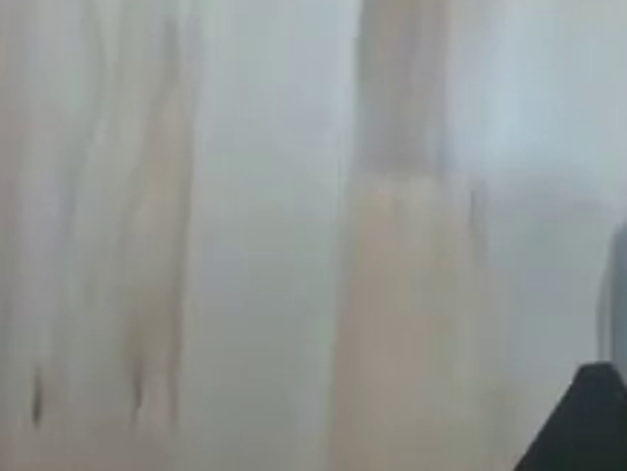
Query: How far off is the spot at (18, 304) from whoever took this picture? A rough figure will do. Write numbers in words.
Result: twenty-nine centimetres
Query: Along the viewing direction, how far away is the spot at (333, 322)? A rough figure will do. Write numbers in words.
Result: twenty-nine centimetres
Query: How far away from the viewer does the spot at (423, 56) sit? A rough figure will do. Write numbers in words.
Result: twenty-nine centimetres
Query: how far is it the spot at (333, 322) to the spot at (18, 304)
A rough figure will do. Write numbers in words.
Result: nine centimetres
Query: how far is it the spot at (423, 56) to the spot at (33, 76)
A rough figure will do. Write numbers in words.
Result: eleven centimetres
